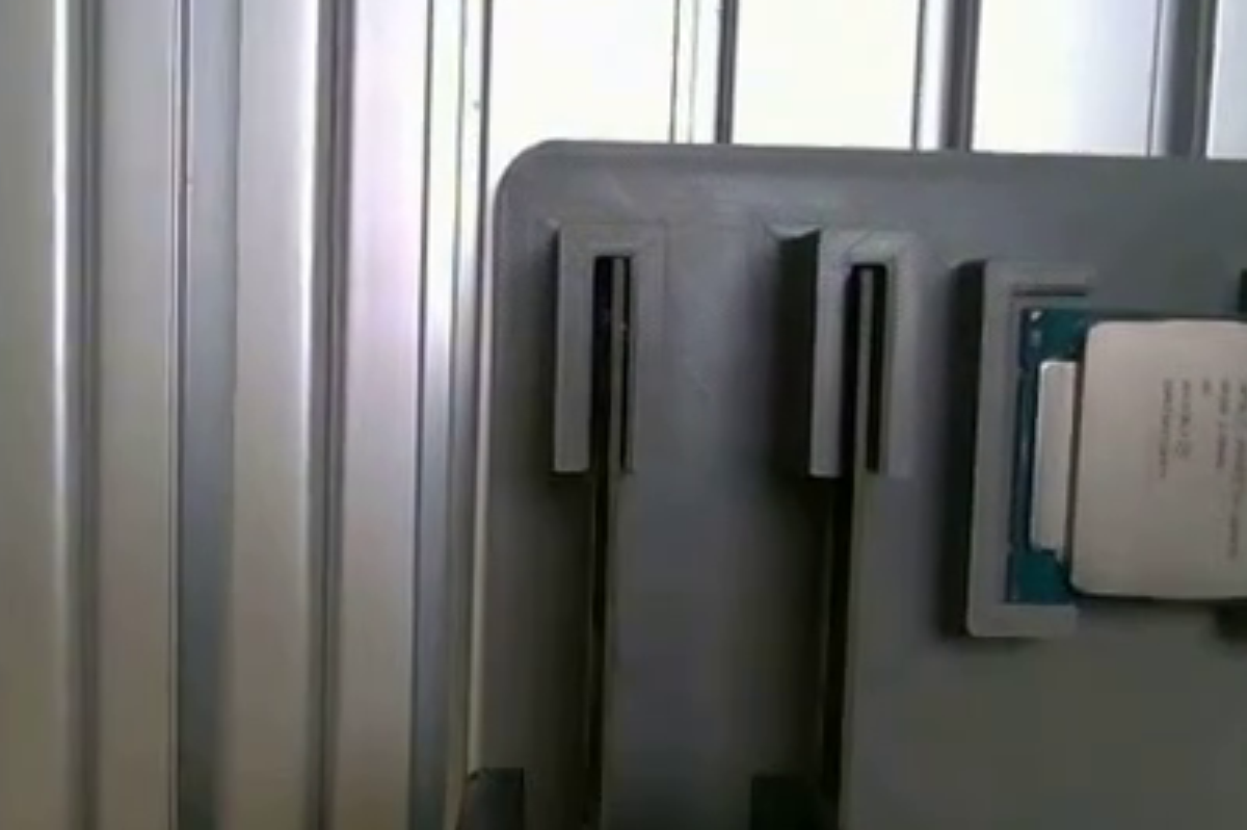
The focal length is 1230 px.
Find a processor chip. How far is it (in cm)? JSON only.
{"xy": [1198, 491], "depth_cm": 18.4}
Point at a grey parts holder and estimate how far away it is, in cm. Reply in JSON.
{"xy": [740, 488], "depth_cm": 19.5}
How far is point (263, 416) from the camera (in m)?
0.20
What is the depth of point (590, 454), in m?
0.18
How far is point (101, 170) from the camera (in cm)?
20.0
